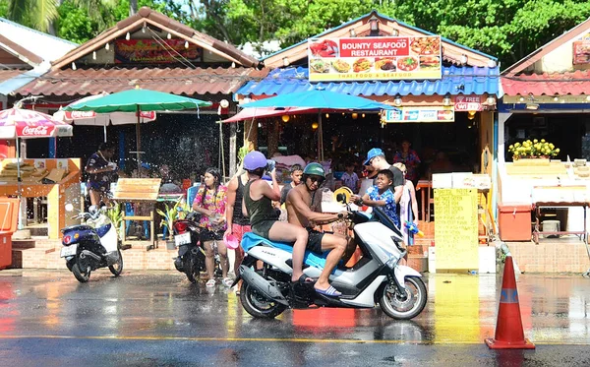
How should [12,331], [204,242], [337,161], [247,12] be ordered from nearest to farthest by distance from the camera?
[12,331] → [204,242] → [337,161] → [247,12]

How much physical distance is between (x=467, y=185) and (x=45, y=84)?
874 centimetres

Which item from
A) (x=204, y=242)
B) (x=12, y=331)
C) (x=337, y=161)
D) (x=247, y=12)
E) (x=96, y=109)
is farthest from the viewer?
(x=247, y=12)

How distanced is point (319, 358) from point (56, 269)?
8.17 metres

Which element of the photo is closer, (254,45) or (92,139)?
(92,139)

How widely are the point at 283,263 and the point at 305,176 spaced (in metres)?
0.91

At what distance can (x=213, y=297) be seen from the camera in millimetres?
11086

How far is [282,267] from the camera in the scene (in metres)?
9.20

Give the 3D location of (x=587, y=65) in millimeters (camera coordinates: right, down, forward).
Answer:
(5844, -2357, 17969)

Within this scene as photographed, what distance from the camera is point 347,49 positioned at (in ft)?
57.2

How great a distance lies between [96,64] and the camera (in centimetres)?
1939

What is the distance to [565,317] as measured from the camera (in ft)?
31.0

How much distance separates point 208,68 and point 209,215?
7.35 meters

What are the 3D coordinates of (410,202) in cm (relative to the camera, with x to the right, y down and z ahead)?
(153, 25, 1189)

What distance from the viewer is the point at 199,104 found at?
16.2m

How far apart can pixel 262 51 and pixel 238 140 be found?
16.3 m

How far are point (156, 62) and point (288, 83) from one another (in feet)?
10.8

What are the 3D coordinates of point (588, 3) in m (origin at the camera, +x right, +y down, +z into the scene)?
(7.55, -4.63, 23.12)

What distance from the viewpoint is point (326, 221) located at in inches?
356

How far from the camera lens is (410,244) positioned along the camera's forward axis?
11.7 meters

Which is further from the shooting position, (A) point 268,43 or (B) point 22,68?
(A) point 268,43

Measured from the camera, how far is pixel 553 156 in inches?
754
